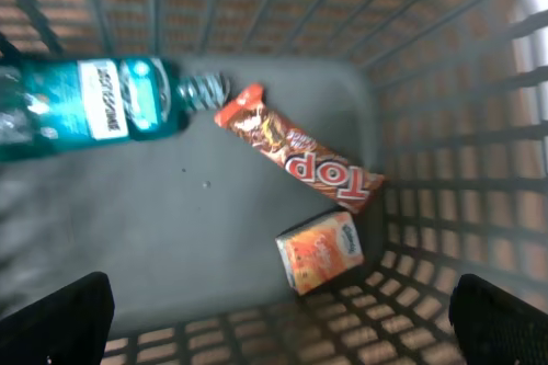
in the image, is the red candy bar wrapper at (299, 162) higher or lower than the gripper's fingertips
higher
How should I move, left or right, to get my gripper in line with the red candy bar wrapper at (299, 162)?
right
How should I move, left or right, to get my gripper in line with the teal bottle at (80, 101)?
left
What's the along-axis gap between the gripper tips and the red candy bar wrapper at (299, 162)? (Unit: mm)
232 millimeters
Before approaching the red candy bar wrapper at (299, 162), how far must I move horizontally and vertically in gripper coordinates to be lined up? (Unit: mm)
right: 19 millimeters, down: 70 millimeters
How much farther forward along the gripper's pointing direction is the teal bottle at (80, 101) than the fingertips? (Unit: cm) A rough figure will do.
19 centimeters
